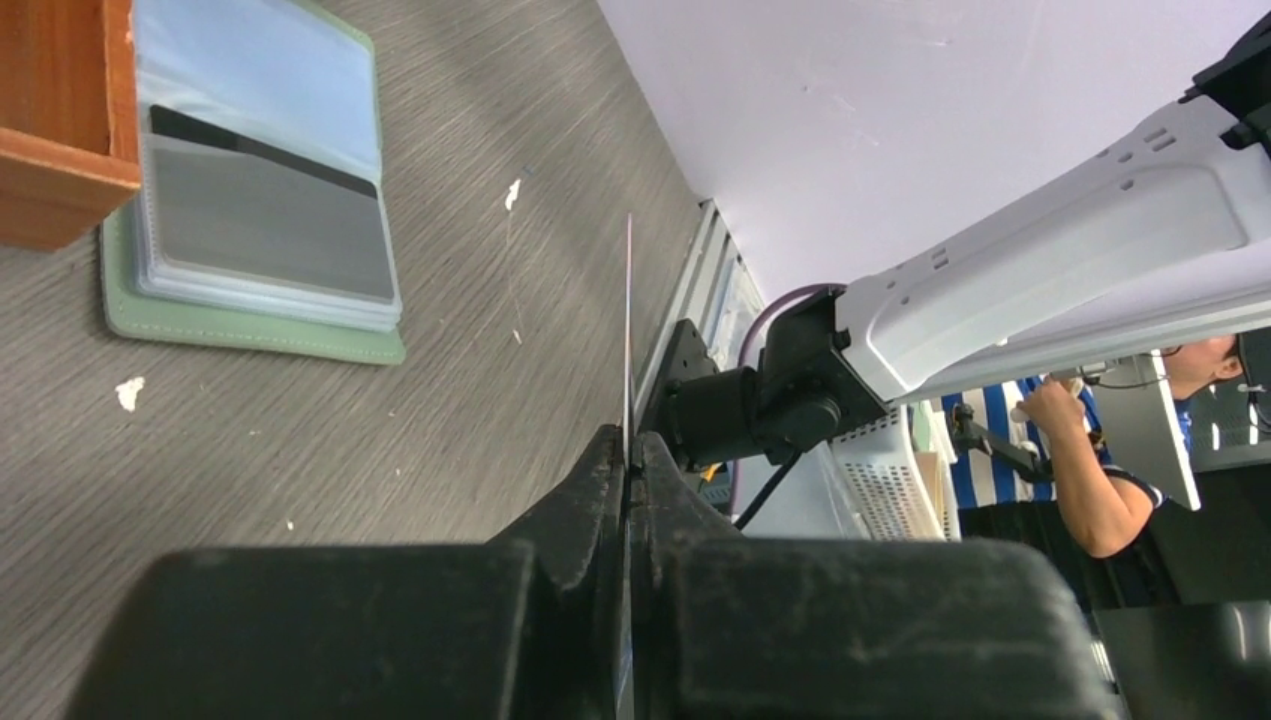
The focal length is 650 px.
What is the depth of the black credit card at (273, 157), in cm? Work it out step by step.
Real size ~ 8.2 cm
Opposite edges: (150, 117), (376, 192)
Size in the image = sqrt((376 - 150)**2 + (192 - 117)**2) = 238 px
Distance = focal length * real size / size in the image = 650 * 8.2 / 238 = 22.4 cm
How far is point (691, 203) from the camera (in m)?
0.642
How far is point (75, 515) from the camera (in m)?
0.169
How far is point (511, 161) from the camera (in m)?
0.387
